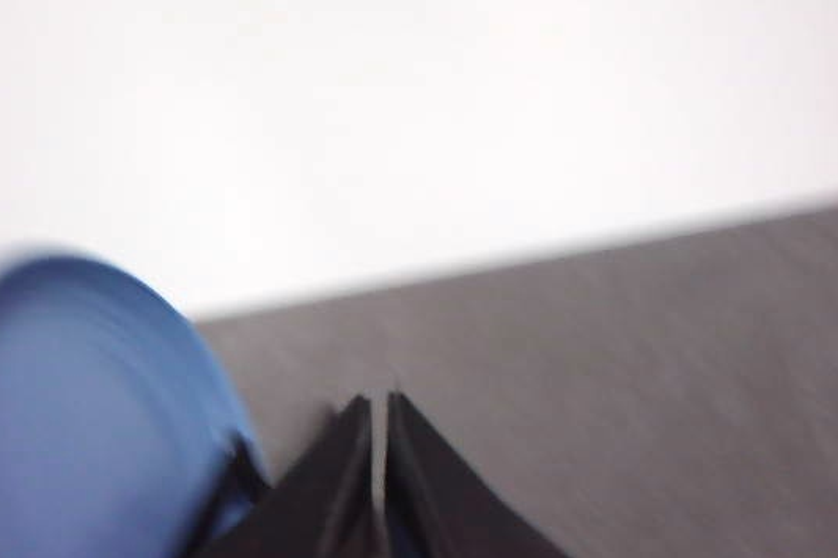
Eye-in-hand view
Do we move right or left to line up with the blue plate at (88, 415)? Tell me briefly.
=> Left, judging by the image.
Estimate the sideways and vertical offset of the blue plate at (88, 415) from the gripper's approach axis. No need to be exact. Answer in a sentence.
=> Go 14 cm left and 13 cm down.
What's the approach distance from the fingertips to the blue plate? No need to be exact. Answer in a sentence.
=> I'd say 19 cm.
